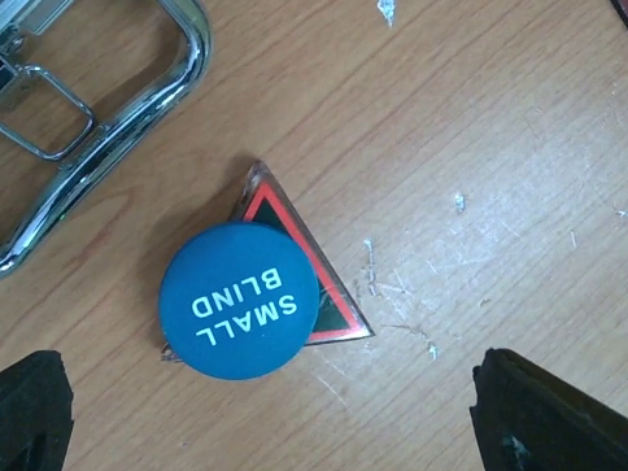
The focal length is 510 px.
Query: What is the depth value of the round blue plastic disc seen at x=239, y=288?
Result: 149 millimetres
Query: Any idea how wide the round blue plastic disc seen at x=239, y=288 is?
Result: 47 millimetres
